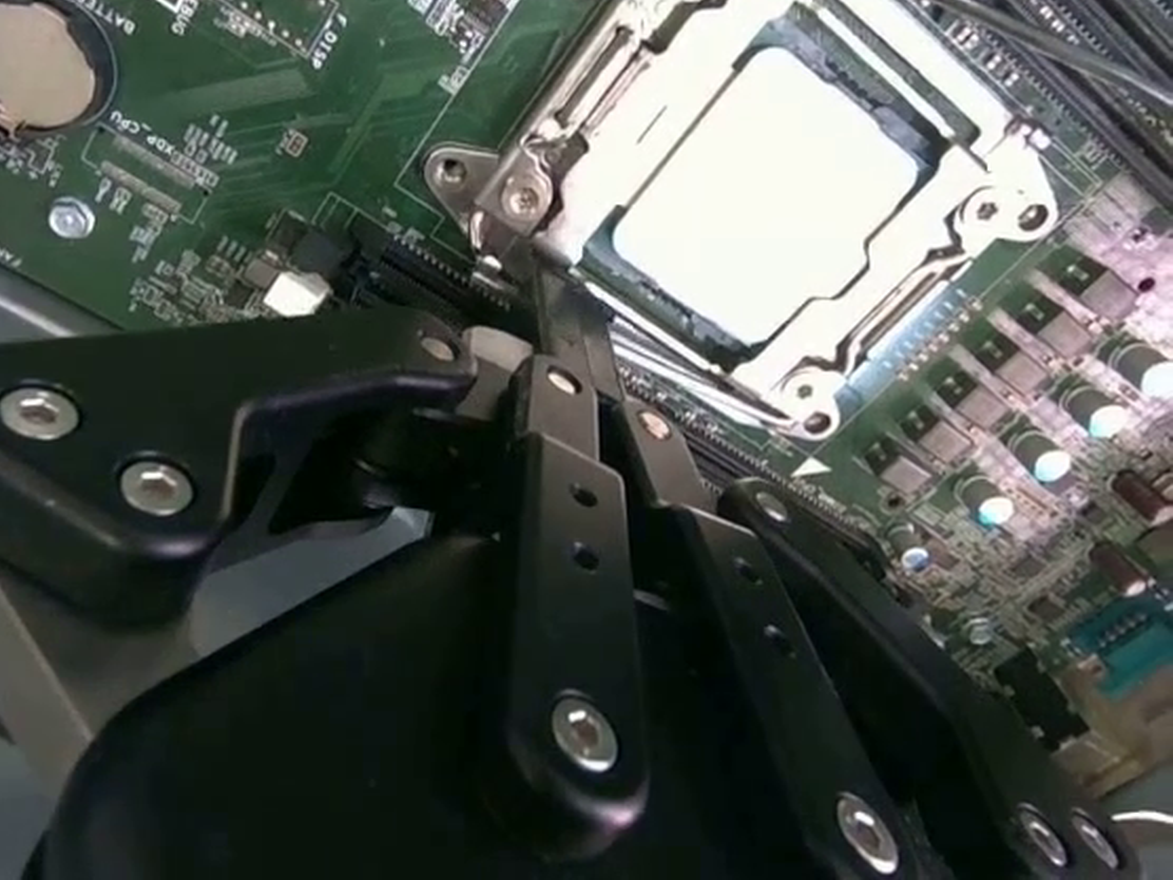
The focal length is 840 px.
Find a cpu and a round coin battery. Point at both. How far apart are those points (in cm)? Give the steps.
Cpu: pixel (766, 184), depth ≈ 14.5 cm
Round coin battery: pixel (34, 66), depth ≈ 13.4 cm
Difference across the image ≈ 12.3 cm
Depth difference = 14.5 - 13.4 = 1.1 cm
Distance = sqrt(difference across the image^2 + depth difference^2) = sqrt(12.3^2 + 1.1^2) = 12.3 cm
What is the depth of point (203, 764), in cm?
5.7
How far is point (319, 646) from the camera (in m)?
0.070
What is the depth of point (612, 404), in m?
0.131
